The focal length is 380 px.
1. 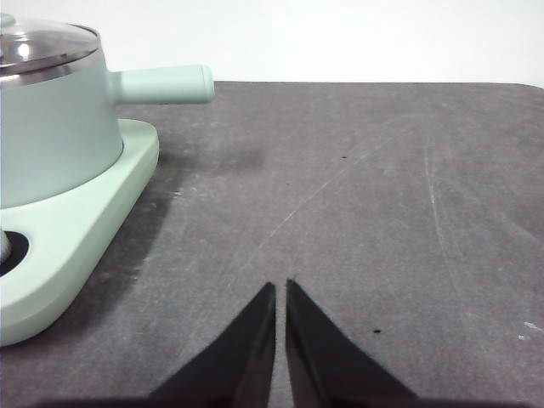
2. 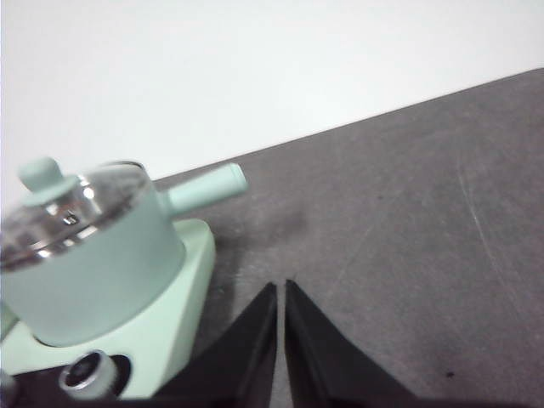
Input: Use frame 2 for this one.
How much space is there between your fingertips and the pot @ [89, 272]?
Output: Approximately 8.9 inches.
